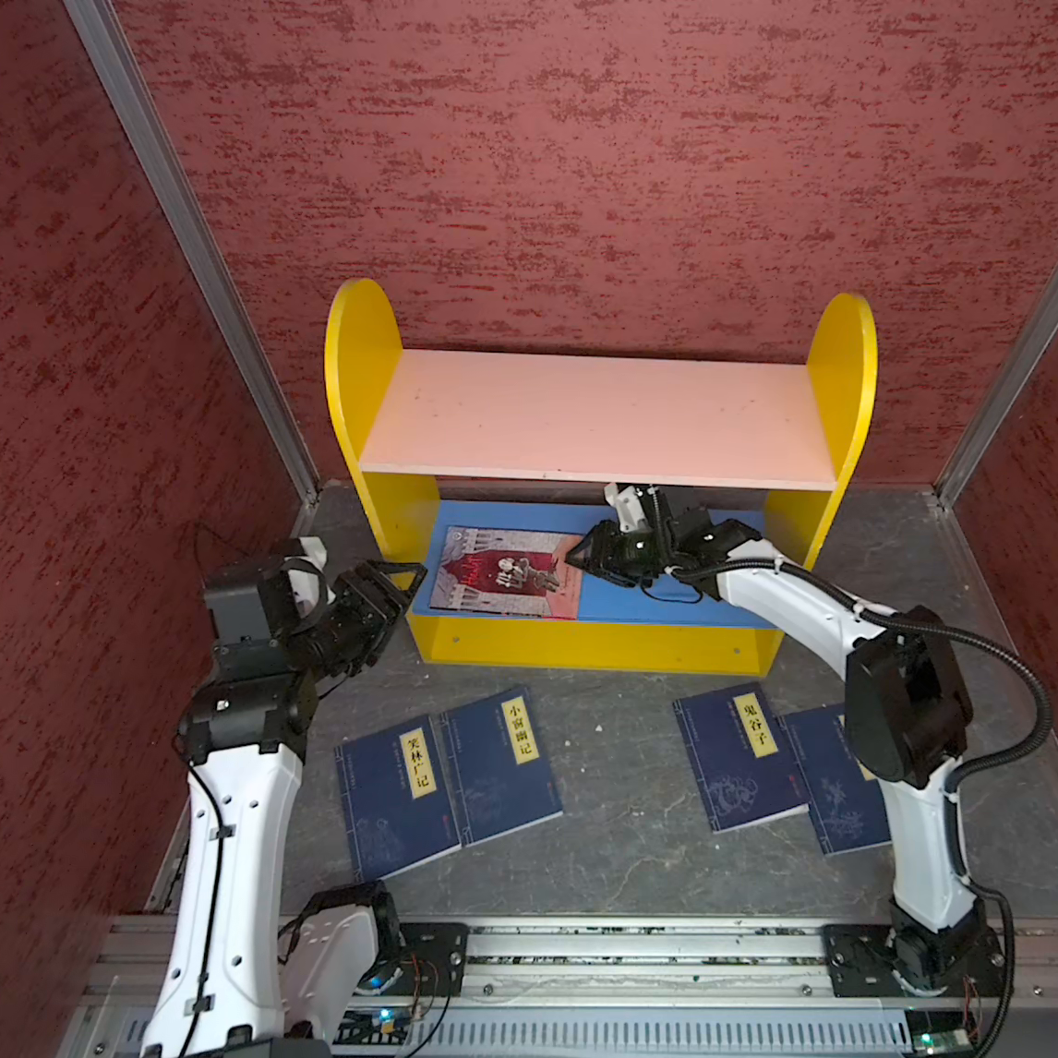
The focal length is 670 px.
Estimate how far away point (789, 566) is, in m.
0.651
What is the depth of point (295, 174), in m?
0.850
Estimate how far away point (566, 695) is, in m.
0.971
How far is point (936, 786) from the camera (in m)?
0.579
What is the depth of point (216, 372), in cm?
98.6
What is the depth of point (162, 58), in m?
0.758
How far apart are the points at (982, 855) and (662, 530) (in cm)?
58.6
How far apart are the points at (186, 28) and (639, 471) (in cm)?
70.2
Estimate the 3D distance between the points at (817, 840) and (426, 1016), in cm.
49.5
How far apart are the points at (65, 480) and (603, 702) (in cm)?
68.9
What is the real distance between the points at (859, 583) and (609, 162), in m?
0.747
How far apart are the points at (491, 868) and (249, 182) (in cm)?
92.0
